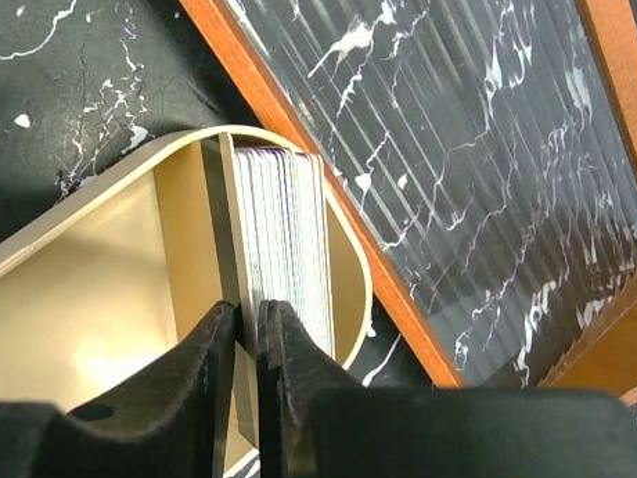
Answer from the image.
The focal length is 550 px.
* **estimated 3D distance, the surface at [482, 165] to the surface at [621, 353]:** 5.4in
* **distance from camera to the surface at [621, 353]:** 12.2in
* **measured depth of the surface at [230, 355]:** 5.4in
* **the surface at [405, 45] distance to camera:** 9.3in
* **measured distance the surface at [400, 463] to the surface at [405, 45]:** 9.0in
